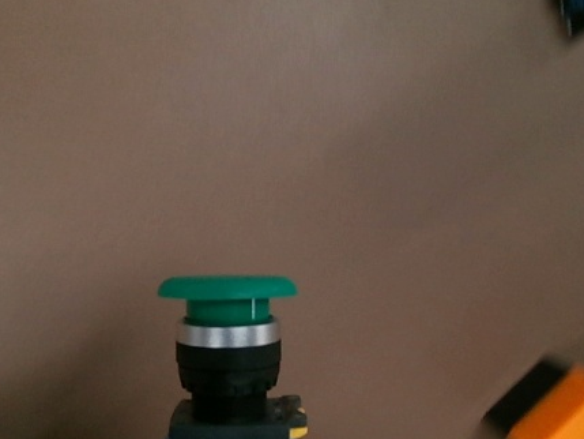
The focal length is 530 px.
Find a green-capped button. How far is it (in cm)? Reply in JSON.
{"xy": [221, 301], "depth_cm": 13.7}
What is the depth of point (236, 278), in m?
0.14
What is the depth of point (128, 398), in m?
0.36
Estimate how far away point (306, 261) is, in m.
0.37
